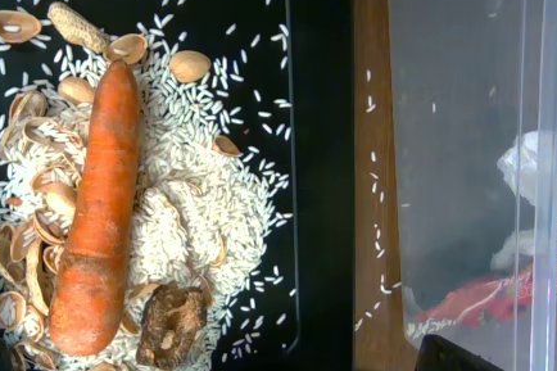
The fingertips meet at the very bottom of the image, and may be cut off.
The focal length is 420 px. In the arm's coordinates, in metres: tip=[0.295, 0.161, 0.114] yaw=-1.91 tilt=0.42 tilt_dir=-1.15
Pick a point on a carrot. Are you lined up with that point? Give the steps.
Carrot: pixel (100, 212)
Where the gripper would land: (143, 246)
Error right in the image ≈ -0.020 m
Error up in the image ≈ 0.020 m
Image right, in the arm's axes = (cos(yaw), sin(yaw)) = (cos(-1.91), sin(-1.91)) = (-0.333, -0.943)
Image up, in the arm's axes = (-sin(yaw), cos(yaw)) = (0.943, -0.333)
Move = error right × image right + error up × image up = -0.020 × (-0.333, -0.943) + 0.020 × (0.943, -0.333) = (0.026, 0.012) m
New position = tip + move = (0.295, 0.161) + (0.026, 0.012) = (0.321, 0.173) m
Length of the move = √(0.026² + 0.012²) = 0.029 m
Lined up (within 0.02 m)? 0.029 ≥ 0.02, so no
